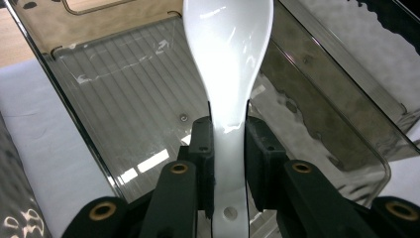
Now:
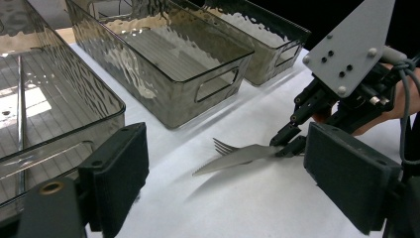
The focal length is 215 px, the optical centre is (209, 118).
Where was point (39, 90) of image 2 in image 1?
out of view
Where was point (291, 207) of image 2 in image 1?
out of view
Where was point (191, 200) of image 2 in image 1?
out of view
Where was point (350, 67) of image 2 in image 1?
out of view
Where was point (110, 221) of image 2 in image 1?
on the gripper
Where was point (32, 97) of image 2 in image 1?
out of view
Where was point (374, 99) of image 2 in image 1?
out of view
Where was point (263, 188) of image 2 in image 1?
out of view
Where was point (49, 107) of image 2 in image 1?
out of view
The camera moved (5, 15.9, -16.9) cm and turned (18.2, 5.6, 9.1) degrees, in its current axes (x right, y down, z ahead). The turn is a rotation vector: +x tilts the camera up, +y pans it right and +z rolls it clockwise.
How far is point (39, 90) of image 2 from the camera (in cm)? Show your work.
Match in image 1: out of view, so can't triangulate
Estimated depth ≈ 27.0 cm
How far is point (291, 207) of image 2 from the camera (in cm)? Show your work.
Match in image 1: out of view, so can't triangulate
Estimated depth ≈ 23.0 cm
